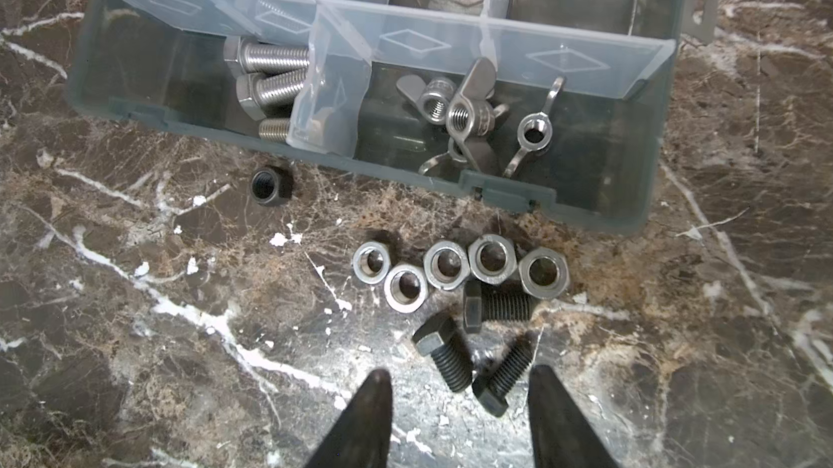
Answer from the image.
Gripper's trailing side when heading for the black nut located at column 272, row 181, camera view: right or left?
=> Right.
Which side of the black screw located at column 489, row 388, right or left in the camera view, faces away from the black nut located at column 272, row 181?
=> Right.
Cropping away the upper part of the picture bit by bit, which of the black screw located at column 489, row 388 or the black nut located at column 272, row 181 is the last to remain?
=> The black screw.
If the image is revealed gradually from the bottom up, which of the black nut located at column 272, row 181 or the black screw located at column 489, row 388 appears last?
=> The black nut.
